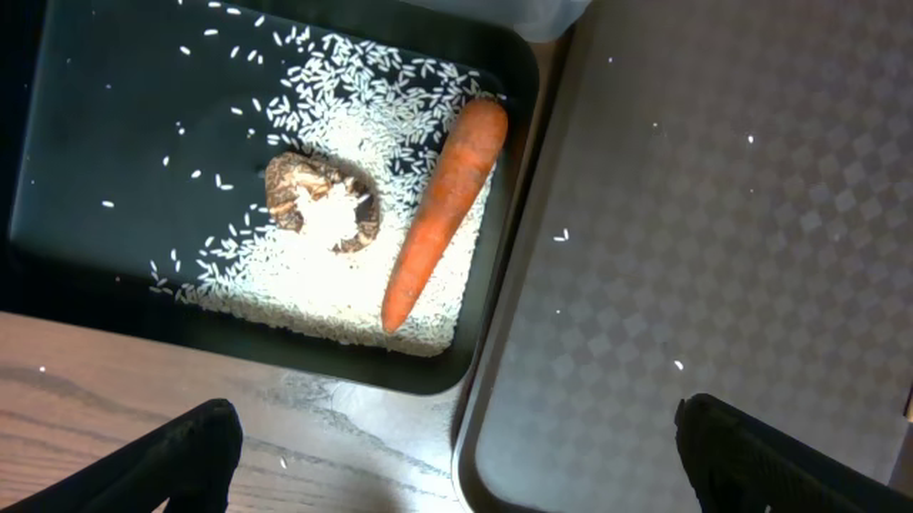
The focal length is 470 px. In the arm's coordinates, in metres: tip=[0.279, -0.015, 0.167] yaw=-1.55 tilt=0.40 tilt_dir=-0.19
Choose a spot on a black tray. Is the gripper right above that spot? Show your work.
Black tray: pixel (64, 289)
Spot straight below the gripper: (432, 296)
Error right in the picture ≈ -0.202 m
Error up in the picture ≈ 0.003 m
Picture right, in the arm's axes = (cos(yaw), sin(yaw)) = (cos(-1.55), sin(-1.55)) = (0.021, -1.000)
Picture up, in the arm's axes = (-sin(yaw), cos(yaw)) = (1.000, 0.021)
Move = error right · picture right + error up · picture up = -0.202 · (0.021, -1.000) + 0.003 · (1.000, 0.021) = (-0.001, 0.202) m
Goal = tip + move = (0.279, -0.015) + (-0.001, 0.202) = (0.278, 0.187) m
Distance to move = √((-0.001)² + 0.202²) = 0.202 m
Lined up (within 0.02 m)? 0.202 ≥ 0.02, so no
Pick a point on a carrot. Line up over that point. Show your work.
Carrot: pixel (477, 136)
Spot straight below the gripper: (432, 296)
Error right in the picture ≈ 0.021 m
Error up in the picture ≈ 0.085 m
Picture right, in the arm's axes = (cos(yaw), sin(yaw)) = (cos(-1.55), sin(-1.55)) = (0.021, -1.000)
Picture up, in the arm's axes = (-sin(yaw), cos(yaw)) = (1.000, 0.021)
Move = error right · picture right + error up · picture up = 0.021 · (0.021, -1.000) + 0.085 · (1.000, 0.021) = (0.085, -0.019) m
Goal = tip + move = (0.279, -0.015) + (0.085, -0.019) = (0.364, -0.034) m
Distance to move = √(0.085² + (-0.019)²) = 0.087 m
Lined up to begin with (within 0.02 m)? 0.087 ≥ 0.02, so no
